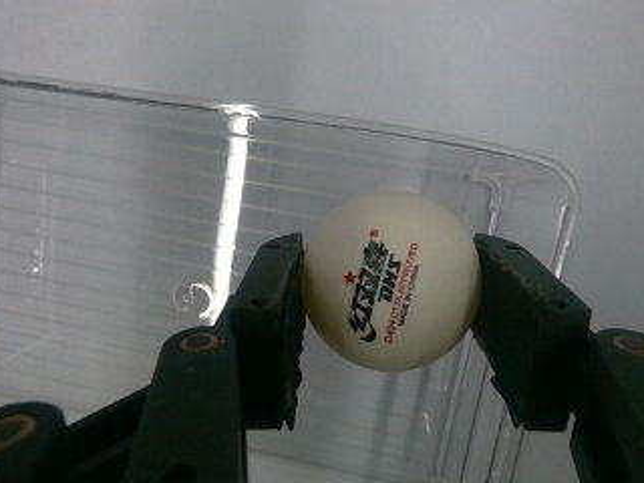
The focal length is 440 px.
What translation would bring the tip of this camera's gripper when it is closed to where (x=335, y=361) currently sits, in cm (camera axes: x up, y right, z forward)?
(-4.9, -1.1, 9.2)

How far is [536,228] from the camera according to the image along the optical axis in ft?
0.59

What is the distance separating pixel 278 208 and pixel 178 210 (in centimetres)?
4.8

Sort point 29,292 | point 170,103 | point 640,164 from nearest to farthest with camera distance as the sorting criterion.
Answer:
point 640,164, point 170,103, point 29,292

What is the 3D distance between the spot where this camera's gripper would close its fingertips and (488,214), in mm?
89

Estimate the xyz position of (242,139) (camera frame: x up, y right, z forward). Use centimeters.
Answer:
(4.5, -3.4, 19.4)

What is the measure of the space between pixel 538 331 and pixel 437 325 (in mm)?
20

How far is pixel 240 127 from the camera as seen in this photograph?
19.4cm

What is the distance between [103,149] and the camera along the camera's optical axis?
207 millimetres

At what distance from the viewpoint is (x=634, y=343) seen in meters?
0.06

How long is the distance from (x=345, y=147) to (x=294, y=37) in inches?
1.99

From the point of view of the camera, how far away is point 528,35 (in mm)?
167

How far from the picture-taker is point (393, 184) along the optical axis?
0.608 feet

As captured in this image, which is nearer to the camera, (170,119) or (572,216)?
(572,216)

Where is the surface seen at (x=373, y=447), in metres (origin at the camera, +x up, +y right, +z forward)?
(-0.100, 0.025, 0.210)

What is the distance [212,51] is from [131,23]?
0.128 ft

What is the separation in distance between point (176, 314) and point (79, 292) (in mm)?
52

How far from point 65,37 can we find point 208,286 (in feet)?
0.42

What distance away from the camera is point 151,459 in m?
0.04

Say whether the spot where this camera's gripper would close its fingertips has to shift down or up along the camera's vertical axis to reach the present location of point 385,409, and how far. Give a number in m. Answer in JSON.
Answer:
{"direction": "down", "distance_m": 0.072}

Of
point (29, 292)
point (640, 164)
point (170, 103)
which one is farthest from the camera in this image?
point (29, 292)

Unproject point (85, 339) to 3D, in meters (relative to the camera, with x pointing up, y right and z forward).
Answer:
(-0.050, -0.119, 0.228)

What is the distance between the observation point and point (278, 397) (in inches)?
2.72

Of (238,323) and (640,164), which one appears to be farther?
(640,164)

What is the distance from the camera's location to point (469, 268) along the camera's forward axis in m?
0.08

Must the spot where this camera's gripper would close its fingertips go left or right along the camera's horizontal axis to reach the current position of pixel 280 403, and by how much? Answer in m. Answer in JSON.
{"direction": "left", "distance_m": 0.023}

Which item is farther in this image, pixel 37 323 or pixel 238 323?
pixel 37 323
